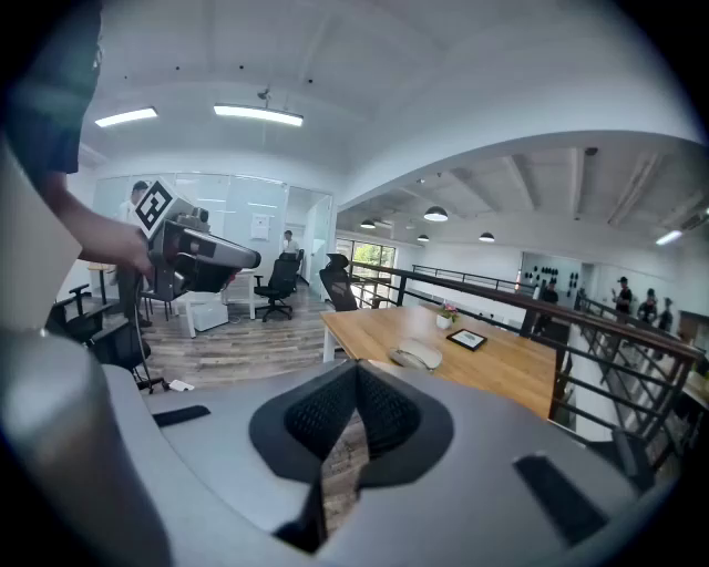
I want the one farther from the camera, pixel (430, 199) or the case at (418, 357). Pixel (430, 199).
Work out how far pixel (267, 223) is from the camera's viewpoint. Around 2.82 meters.
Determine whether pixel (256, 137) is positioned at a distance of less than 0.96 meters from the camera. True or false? False.
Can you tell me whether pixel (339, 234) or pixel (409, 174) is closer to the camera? Pixel (409, 174).
